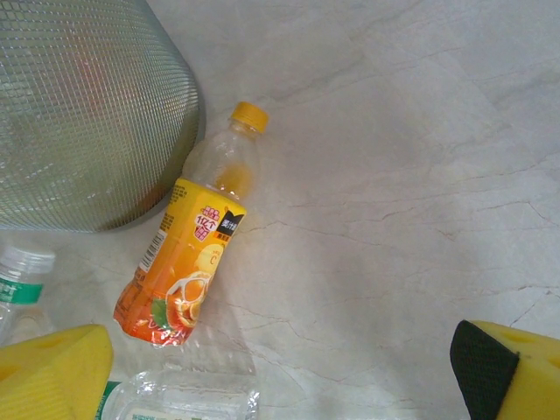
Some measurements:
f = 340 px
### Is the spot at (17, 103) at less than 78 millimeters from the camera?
No

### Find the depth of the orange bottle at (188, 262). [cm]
The depth is 26.0 centimeters.

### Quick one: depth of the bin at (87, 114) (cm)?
That's 19.5 centimeters.

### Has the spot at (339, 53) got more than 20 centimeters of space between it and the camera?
Yes

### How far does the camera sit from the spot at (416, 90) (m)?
It's roughly 0.303 meters from the lens.

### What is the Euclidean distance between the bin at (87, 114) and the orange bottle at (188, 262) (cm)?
Close to 12.2 centimeters.

